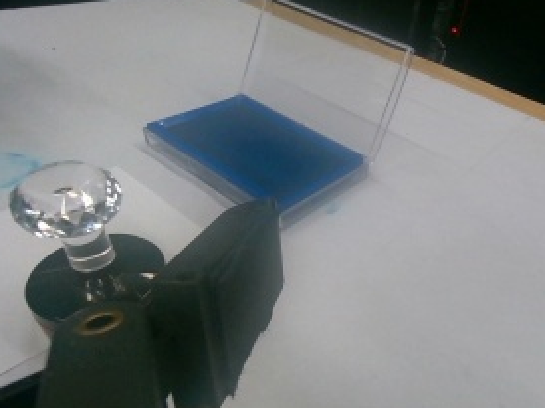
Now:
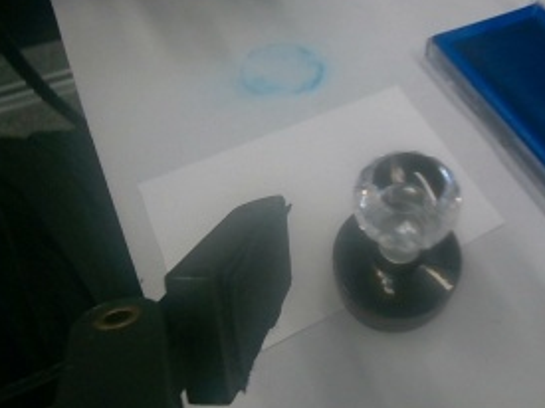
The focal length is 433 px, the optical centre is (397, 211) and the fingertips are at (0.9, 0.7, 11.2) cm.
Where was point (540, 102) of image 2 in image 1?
[245, 154]
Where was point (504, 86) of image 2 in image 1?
[214, 149]
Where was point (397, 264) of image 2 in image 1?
[93, 272]
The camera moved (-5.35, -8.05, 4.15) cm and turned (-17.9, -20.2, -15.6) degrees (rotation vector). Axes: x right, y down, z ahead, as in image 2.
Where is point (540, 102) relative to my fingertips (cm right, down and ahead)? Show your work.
In image 1: (245, 154)
Lens distortion: small
Without the rotation = (245, 154) rotated by (17.9, 20.2, 15.6) degrees = (437, -8)
Parallax in y = -8 - 102 = -110 px
Pixels from centre = -8 - 211 = -219 px
Depth = (focal length * move down - pixels from centre * move ahead) / parallax = (433 * (-8.05) - (-219) * 4.15) / (-110) = (-3485.65 - (-908.85)) / (-110) = -2576.8 / (-110) = 23.4 cm
Right of the camera = (x - centre x) * depth / focal length = (540 - 397) * 23.4 / 433 = 7.7 cm
Down from the camera = (y - centre y) * depth / focal length = (102 - 211) * 23.4 / 433 = -5.9 cm
Offset = (right, down, depth) - fingertips = (7.7, -5.9, 23.4) - (0.9, 0.7, 11.2) = (6.8, -6.6, 12.2) cm
Would closing now pinch that exact spot? no
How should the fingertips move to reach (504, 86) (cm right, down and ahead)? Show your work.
In image 1: (214, 149)
Lens distortion: small
Without the rotation = (214, 149) rotated by (17.9, 20.2, 15.6) degrees = (408, -19)
Parallax in y = -19 - 86 = -105 px
Pixels from centre = -19 - 211 = -230 px
Depth = (focal length * move down - pixels from centre * move ahead) / parallax = (433 * (-8.05) - (-230) * 4.15) / (-105) = (-3485.65 - (-954.5)) / (-105) = -2531.15 / (-105) = 24.1 cm
Right of the camera = (x - centre x) * depth / focal length = (504 - 397) * 24.1 / 433 = 6.0 cm
Down from the camera = (y - centre y) * depth / focal length = (86 - 211) * 24.1 / 433 = -7.0 cm
Offset = (right, down, depth) - fingertips = (6.0, -7.0, 24.1) - (0.9, 0.7, 11.2) = (5.1, -7.7, 12.9) cm
Would closing now pinch that exact spot? no
